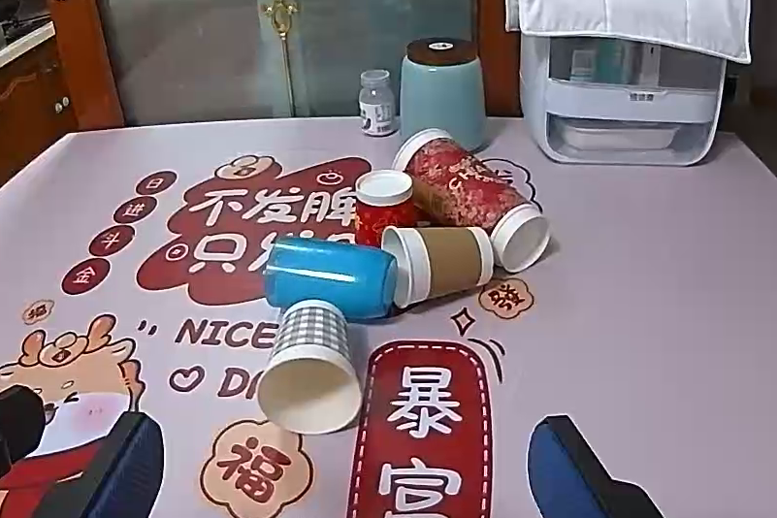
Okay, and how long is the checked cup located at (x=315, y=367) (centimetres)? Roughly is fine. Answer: Around 10 centimetres
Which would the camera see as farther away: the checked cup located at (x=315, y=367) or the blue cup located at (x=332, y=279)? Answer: The blue cup
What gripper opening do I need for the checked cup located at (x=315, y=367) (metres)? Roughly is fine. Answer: Around 0.06 metres
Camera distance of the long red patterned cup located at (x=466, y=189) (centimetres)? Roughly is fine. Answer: Around 56 centimetres
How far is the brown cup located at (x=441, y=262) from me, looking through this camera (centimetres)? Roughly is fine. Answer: Around 50 centimetres
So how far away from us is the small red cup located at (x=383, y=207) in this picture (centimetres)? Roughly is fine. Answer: Around 54 centimetres
